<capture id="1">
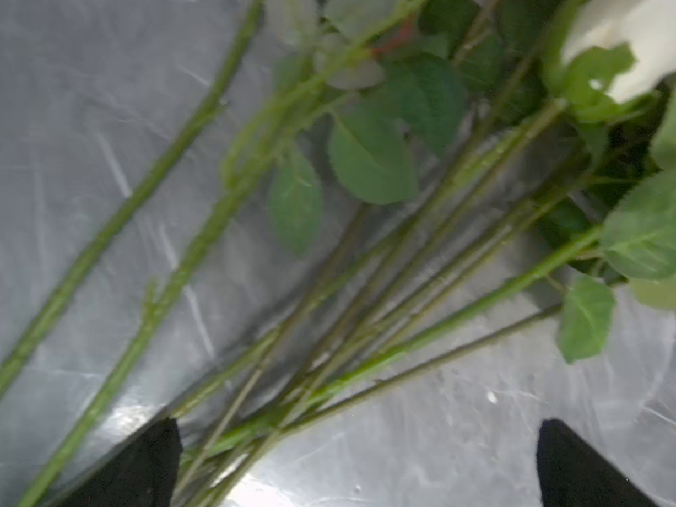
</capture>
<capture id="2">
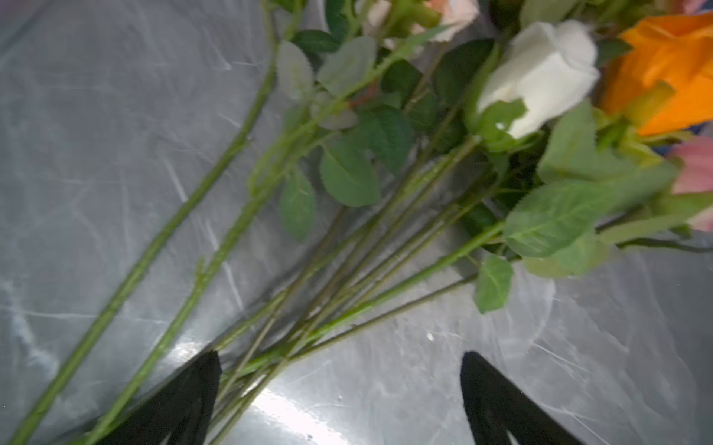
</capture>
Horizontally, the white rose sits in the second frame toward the right.
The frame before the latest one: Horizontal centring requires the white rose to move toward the left.
